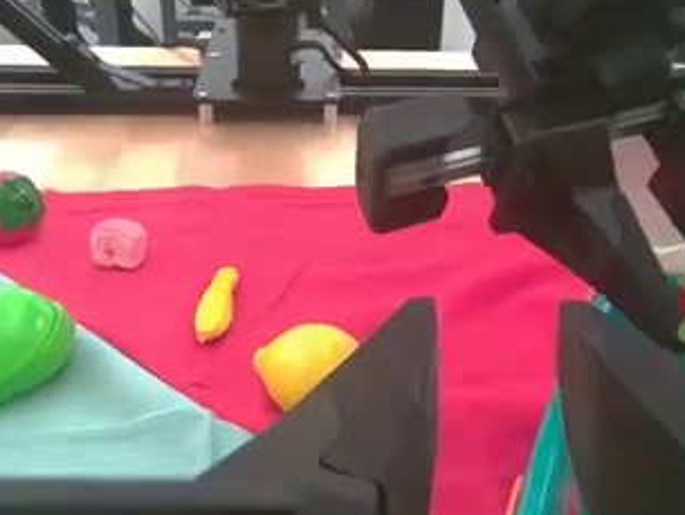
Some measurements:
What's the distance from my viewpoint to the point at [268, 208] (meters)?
It's about 0.516 m away.

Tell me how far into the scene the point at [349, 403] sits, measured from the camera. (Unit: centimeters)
Looks like 7.5 cm.

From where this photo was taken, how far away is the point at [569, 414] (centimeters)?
Estimated at 9.7 cm.

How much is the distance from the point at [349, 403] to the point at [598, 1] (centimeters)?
About 19.0 cm apart.

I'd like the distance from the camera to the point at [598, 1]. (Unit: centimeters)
It's about 21.9 cm away.

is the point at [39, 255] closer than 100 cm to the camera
yep

